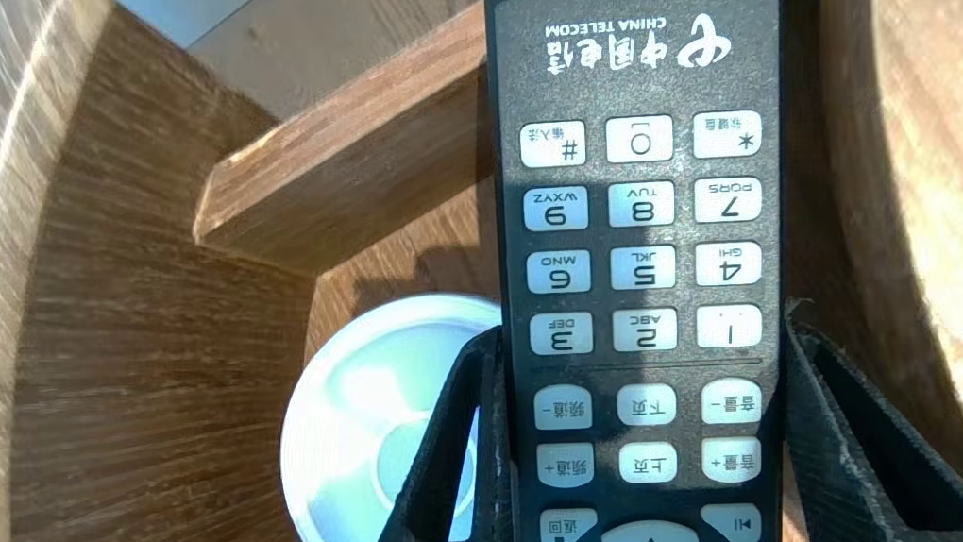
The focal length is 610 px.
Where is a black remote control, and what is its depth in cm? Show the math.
Location: (639, 184)
Edge pixels: (505, 336), (781, 334)
Apparent size = √((781 - 505)² + (336 - 334)²) = 276 px
Real size ≈ 4.4 cm
Depth = focal length · real size / apparent size = 610 · 4.4 / 276 = 9.7 cm
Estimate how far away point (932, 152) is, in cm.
8.4
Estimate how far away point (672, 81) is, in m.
0.090
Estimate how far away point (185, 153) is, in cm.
14.2
